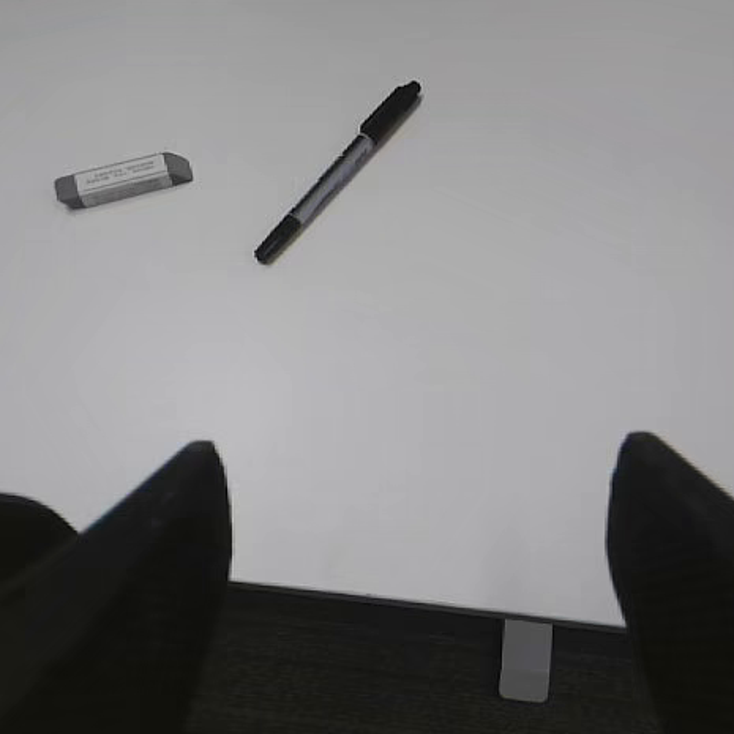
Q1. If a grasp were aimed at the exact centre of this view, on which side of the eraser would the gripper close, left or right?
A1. Right

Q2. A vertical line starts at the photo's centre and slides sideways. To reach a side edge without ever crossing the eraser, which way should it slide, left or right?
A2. Right

